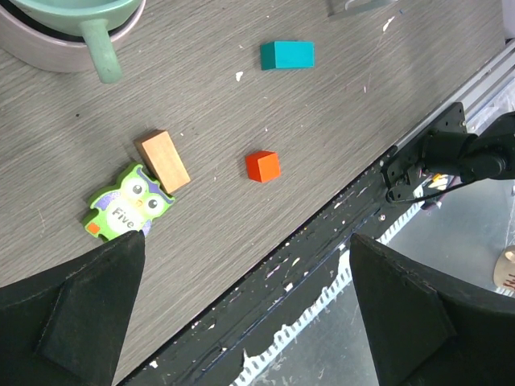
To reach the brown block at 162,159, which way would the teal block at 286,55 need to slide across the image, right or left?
left
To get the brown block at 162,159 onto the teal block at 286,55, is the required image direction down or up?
up
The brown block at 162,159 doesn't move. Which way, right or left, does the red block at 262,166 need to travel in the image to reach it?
left
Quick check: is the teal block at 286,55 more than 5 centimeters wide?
nope
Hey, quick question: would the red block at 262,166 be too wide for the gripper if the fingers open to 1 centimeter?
yep
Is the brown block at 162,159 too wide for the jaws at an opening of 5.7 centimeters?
nope
